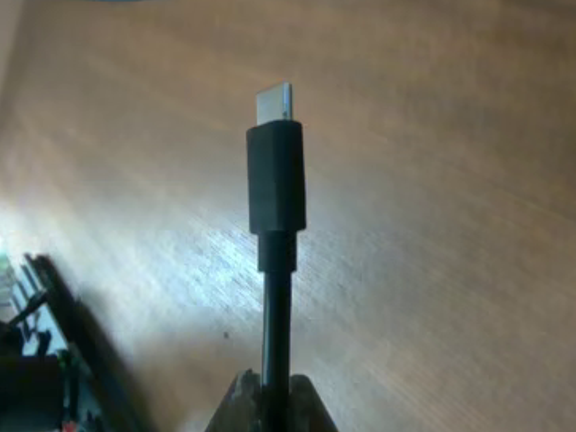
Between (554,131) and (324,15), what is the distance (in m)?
0.155

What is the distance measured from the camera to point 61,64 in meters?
0.613

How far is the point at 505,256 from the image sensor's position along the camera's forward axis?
208 mm

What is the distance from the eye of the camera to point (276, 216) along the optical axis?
0.302 ft

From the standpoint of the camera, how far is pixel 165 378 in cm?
36.9

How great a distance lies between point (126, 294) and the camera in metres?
0.427

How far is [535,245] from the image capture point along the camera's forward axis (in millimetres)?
200

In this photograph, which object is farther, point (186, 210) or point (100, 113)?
point (100, 113)

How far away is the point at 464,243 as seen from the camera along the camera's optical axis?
22.1cm

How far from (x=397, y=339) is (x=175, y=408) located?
7.50 inches

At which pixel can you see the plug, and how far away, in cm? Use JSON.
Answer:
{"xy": [276, 164], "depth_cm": 9.1}

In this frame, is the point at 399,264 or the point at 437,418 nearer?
the point at 437,418

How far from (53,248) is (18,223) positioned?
13.5 cm

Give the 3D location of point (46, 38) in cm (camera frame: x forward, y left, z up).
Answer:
(66.7, 31.8, 23.3)

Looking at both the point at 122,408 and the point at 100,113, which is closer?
the point at 122,408

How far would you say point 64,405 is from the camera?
39.5 centimetres

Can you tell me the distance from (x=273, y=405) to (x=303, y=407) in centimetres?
1.2

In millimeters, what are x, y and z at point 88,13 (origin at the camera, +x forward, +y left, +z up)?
(576, 227, 230)
